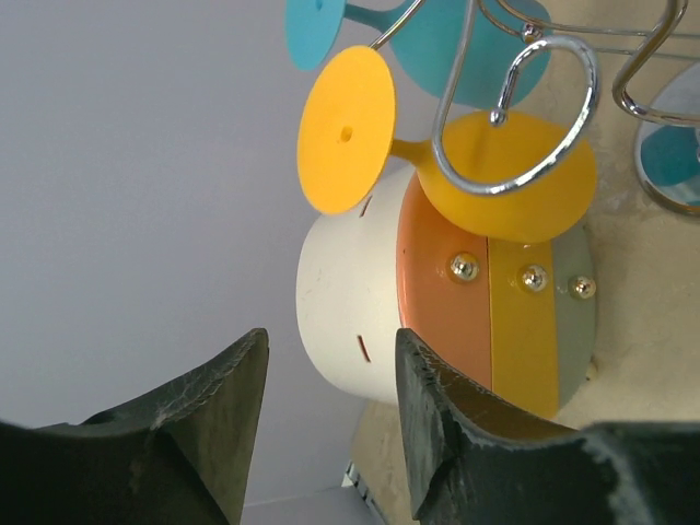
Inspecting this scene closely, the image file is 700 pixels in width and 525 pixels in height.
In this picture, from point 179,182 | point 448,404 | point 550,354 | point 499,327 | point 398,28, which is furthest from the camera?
point 179,182

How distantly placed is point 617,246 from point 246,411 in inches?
16.39

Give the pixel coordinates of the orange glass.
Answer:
[503, 175]

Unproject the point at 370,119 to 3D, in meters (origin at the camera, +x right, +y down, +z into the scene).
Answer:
(0.006, -0.063, 0.183)

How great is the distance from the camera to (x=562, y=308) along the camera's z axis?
36.6 centimetres

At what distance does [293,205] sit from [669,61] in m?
0.416

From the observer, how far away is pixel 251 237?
1.751ft

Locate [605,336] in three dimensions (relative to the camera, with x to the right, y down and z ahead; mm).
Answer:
(243, 68, 411)

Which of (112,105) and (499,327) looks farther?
(112,105)

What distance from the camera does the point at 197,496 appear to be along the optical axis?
0.077 metres

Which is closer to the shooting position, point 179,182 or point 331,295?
point 331,295

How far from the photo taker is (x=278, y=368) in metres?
0.619

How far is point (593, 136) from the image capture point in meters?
0.442

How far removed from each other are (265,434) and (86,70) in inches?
20.54

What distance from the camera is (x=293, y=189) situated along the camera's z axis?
53.8cm

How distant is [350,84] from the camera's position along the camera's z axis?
191 millimetres

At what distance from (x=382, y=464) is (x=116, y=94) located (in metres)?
0.613

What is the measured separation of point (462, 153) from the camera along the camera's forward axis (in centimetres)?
22.8
